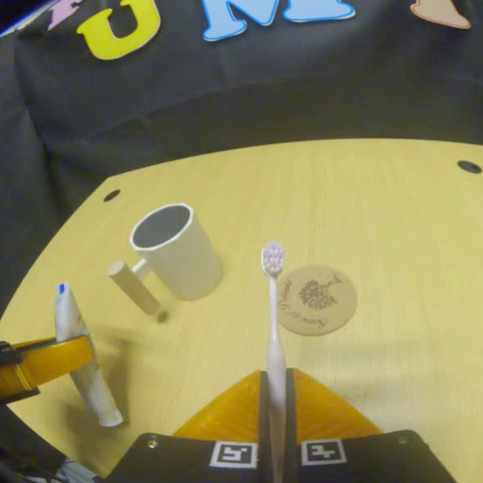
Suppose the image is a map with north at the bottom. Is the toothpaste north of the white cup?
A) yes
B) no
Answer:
A
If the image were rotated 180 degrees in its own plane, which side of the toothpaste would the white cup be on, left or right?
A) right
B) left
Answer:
B
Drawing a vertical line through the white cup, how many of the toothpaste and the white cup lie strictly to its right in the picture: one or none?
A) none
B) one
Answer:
A
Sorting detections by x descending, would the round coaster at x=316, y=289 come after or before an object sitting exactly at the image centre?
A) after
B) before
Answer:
B
